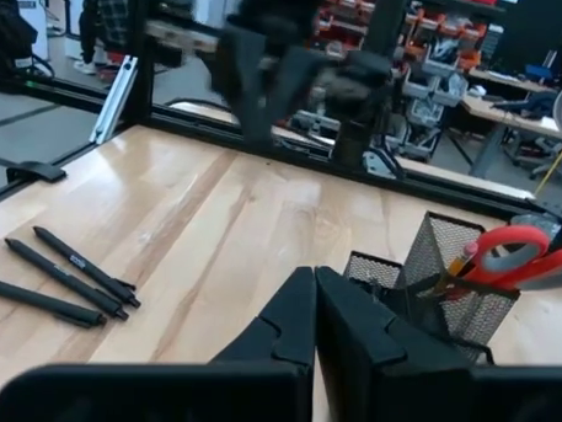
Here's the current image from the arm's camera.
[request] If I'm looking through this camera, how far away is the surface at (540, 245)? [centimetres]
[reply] 22.1 centimetres
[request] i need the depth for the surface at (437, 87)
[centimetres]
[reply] 199.1 centimetres
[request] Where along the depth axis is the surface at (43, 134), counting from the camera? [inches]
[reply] 91.3 inches
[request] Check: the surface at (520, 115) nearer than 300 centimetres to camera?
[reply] yes
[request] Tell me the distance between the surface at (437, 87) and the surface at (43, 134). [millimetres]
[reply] 2214 millimetres
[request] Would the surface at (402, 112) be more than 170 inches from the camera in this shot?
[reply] no
